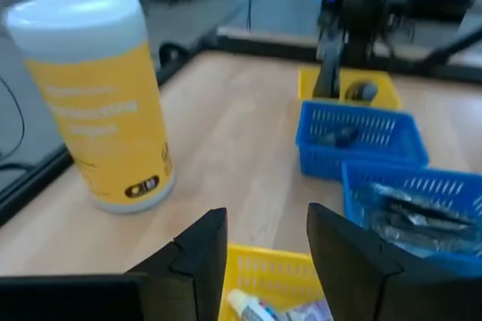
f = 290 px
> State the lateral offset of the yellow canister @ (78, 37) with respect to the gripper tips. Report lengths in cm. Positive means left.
13.0
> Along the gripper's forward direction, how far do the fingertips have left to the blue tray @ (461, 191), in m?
0.188
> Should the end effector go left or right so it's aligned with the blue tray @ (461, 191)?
right
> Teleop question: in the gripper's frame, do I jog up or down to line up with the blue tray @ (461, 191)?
down
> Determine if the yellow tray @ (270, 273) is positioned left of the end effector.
nope
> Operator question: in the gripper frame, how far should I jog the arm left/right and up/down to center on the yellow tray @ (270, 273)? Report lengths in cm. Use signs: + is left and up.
[-1.7, -11.9]
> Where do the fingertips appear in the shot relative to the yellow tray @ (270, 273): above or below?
above
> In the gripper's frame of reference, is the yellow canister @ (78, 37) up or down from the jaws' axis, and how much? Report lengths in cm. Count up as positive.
7.1
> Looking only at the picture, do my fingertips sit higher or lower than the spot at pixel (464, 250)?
higher
